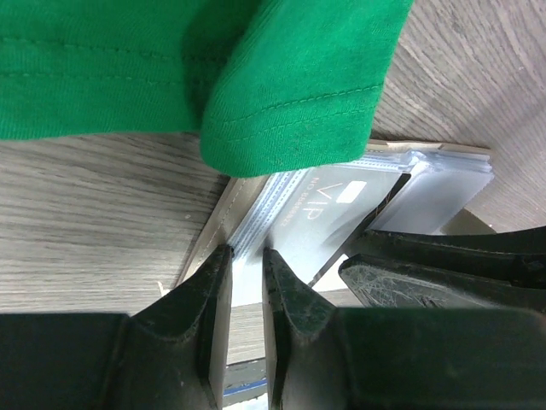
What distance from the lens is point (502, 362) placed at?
32mm

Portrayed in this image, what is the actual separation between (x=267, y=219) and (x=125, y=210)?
0.165 feet

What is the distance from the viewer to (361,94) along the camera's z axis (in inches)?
4.09

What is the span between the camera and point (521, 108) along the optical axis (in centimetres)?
18.2

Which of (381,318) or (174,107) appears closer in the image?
(381,318)

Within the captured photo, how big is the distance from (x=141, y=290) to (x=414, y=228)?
0.136 m

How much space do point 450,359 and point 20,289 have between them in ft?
0.428

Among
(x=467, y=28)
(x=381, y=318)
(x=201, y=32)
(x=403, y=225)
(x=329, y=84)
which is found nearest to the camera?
(x=381, y=318)

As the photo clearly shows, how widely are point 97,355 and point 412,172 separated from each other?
6.01 inches

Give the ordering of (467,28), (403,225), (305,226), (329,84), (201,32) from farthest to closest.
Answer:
(403,225), (305,226), (467,28), (329,84), (201,32)

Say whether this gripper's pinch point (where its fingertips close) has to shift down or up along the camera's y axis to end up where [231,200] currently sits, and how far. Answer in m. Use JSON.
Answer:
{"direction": "up", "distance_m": 0.020}

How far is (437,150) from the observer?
0.560 ft

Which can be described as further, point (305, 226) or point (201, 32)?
point (305, 226)

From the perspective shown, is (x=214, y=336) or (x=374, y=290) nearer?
(x=214, y=336)

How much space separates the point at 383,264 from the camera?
0.519 ft

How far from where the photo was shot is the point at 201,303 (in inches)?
3.31

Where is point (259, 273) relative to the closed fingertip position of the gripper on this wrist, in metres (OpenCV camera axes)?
(0.006, 0.012, 0.015)

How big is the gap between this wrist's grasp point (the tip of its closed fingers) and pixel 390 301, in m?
0.069

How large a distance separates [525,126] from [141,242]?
0.202m

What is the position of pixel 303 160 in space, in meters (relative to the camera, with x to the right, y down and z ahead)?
(0.008, -0.013, 0.105)

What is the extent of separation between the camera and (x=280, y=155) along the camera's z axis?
100mm

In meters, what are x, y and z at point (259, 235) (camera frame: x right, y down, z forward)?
(-0.005, 0.012, 0.143)

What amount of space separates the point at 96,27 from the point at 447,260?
0.163 meters

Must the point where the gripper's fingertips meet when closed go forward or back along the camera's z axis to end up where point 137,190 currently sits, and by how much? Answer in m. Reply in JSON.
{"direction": "back", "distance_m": 0.041}

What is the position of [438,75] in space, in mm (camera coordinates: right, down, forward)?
(58, -46, 134)

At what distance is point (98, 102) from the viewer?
73 mm

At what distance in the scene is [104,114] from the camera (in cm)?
7.6
